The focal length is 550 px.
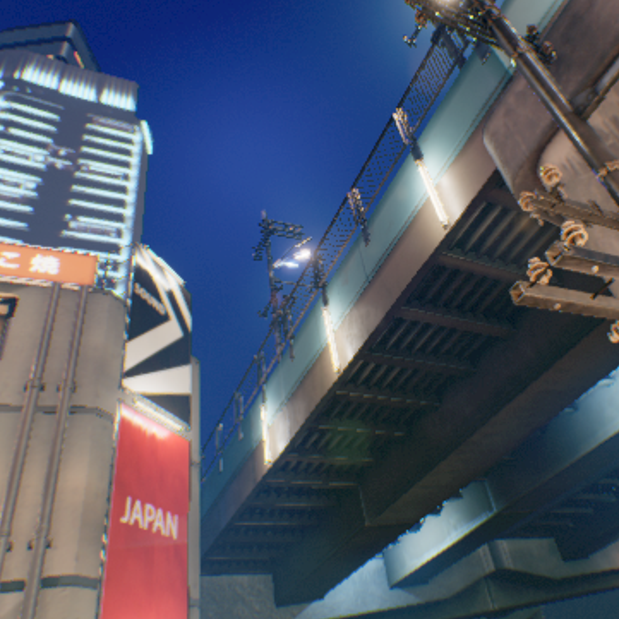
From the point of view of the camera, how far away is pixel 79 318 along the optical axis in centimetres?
1259

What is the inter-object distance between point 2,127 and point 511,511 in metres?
55.3

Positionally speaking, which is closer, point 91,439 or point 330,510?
point 91,439

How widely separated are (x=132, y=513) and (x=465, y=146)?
956 cm

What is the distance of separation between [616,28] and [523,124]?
1671 millimetres

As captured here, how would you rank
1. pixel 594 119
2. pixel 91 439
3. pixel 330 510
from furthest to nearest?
1. pixel 330 510
2. pixel 91 439
3. pixel 594 119

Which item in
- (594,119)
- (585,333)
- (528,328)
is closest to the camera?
(594,119)

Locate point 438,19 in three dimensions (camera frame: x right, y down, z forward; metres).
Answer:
(1.33, -3.00, 5.24)

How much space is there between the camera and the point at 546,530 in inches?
1237

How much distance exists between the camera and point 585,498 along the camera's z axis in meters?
27.0

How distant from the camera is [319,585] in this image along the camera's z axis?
23.7m

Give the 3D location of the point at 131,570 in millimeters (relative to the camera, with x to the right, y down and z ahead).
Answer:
(-3128, 4692, 11337)

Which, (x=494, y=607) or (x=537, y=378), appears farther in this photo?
(x=494, y=607)

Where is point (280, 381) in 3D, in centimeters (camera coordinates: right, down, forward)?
(-73, 208, 1722)

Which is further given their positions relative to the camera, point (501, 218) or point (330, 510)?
point (330, 510)

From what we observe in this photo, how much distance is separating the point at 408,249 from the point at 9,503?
8.14m

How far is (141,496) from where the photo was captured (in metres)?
12.3

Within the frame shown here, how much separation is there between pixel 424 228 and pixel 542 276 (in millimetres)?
8081

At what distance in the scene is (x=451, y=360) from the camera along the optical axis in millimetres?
13987

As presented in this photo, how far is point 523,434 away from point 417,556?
1241 centimetres

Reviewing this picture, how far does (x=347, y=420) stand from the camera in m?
16.1

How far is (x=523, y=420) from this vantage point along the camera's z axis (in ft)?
45.6

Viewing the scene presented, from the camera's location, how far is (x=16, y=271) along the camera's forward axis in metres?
13.0
